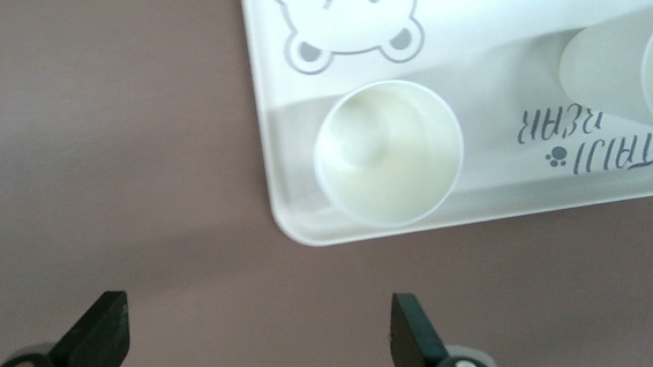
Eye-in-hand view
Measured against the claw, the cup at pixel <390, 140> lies right.
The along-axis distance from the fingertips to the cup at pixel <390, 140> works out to 152 mm.
